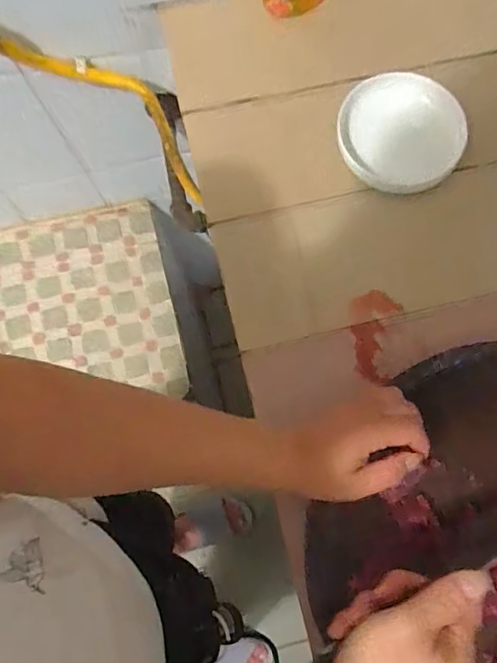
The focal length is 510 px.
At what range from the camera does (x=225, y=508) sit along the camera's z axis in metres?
1.195

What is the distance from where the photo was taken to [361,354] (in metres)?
0.519

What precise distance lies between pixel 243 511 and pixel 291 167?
2.795ft

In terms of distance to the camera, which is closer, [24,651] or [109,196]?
[24,651]

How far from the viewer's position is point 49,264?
1.014m

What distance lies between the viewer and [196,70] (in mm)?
925

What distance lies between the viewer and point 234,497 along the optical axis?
3.973ft

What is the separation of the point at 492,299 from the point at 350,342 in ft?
0.515

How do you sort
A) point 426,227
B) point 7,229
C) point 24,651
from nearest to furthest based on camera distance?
point 24,651 < point 426,227 < point 7,229

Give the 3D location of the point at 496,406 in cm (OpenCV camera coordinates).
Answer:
(22.8, 6.9, 43.2)

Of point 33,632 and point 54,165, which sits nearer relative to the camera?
point 33,632

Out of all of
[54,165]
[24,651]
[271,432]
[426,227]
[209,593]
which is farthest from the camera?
[54,165]

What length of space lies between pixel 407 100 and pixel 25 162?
0.628m

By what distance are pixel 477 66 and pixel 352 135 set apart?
7.57 inches

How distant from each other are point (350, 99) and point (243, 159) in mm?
142

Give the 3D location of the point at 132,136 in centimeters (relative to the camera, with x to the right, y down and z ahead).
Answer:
(-17.6, -30.0, 90.1)

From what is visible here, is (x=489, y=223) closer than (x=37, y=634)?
No

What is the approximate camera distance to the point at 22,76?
0.761 m

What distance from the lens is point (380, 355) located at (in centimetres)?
51.7

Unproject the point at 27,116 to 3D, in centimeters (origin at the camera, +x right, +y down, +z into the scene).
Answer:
(-30.9, -29.9, 83.9)

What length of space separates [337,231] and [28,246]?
2.192 ft

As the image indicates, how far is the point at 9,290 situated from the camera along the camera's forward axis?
0.992 meters

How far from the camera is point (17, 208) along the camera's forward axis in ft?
3.328
